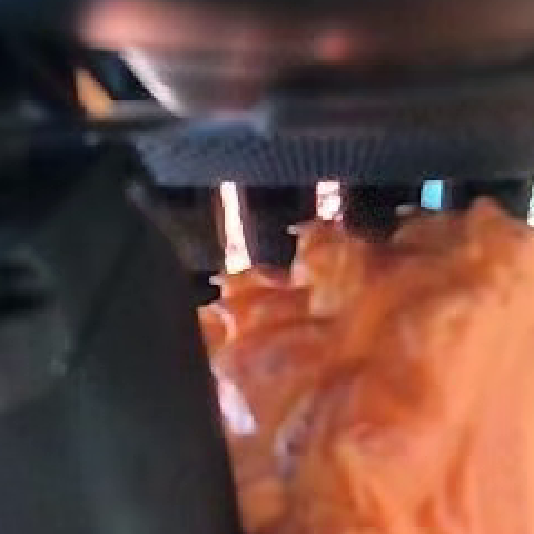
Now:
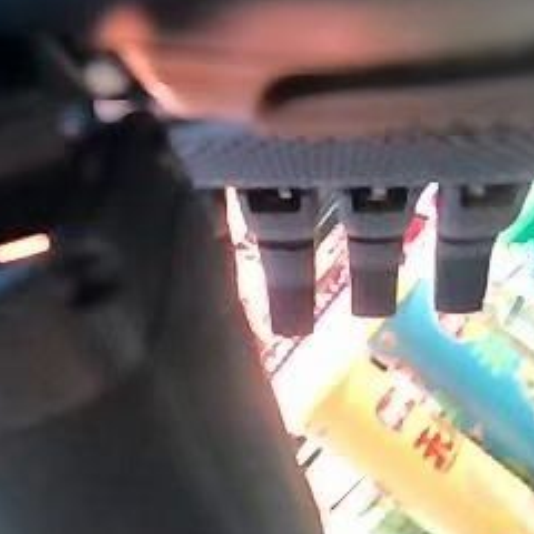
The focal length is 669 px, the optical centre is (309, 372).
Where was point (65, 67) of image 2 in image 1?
on the gripper
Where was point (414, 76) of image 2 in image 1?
on the gripper
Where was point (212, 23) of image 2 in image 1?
on the gripper
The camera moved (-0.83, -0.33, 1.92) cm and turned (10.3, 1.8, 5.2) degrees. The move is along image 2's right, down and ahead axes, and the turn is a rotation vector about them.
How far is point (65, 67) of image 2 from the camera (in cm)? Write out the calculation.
Same point in image 1: it moves with the camera, so can't triangulate
Estimated depth ≈ 5.5 cm
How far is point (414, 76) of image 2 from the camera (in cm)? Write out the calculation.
Same point in image 1: it moves with the camera, so can't triangulate
Estimated depth ≈ 5.5 cm
